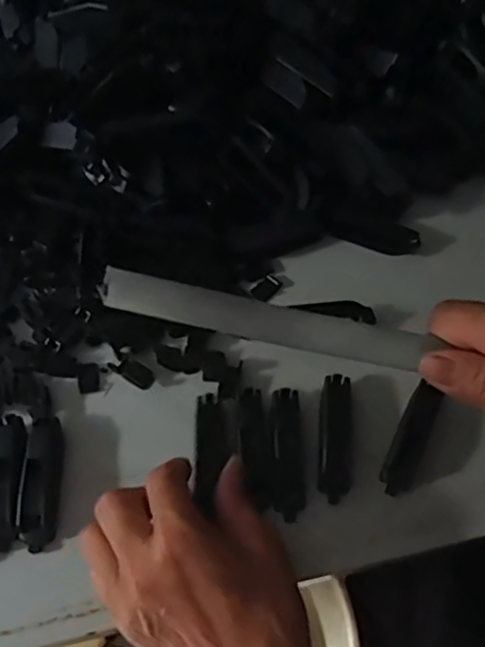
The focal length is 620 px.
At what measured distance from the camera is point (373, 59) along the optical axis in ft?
1.519

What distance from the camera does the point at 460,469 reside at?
35.2cm

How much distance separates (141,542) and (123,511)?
0.023 meters

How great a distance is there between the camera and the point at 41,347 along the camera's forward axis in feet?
1.296

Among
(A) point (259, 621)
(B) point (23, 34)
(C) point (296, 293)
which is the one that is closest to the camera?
(A) point (259, 621)

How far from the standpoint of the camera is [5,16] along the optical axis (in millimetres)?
501

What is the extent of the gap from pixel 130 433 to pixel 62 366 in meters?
0.065

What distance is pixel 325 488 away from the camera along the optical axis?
0.346 metres

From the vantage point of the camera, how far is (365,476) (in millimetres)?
353

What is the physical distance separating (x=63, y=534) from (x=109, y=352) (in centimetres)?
11.5

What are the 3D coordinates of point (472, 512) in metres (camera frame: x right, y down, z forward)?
(0.130, 0.107, 0.344)

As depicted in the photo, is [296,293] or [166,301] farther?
[296,293]

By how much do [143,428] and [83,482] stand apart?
0.151 feet

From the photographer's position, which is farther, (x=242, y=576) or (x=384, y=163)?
(x=384, y=163)

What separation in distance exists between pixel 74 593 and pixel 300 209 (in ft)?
0.929

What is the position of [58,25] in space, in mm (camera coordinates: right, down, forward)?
(-136, -219, 488)

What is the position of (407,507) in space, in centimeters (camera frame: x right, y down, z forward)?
(9.4, 10.5, 34.6)

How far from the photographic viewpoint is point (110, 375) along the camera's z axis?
392 millimetres

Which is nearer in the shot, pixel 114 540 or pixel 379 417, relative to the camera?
pixel 114 540

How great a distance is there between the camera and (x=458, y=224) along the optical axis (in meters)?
0.461

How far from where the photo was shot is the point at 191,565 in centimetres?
26.3

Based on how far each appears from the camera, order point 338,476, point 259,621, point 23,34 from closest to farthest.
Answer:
point 259,621, point 338,476, point 23,34

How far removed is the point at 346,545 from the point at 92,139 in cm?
30.1
